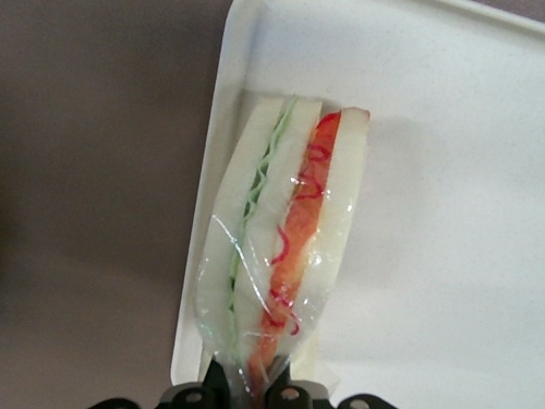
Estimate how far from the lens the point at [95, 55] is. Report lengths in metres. about 0.208 metres
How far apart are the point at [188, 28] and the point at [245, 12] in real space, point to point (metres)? about 0.029 metres
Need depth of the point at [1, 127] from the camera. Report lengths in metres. about 0.231 metres
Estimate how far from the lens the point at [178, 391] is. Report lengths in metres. about 0.122 metres
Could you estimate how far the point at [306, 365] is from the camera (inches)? about 6.0 inches
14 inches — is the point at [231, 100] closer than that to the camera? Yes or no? yes
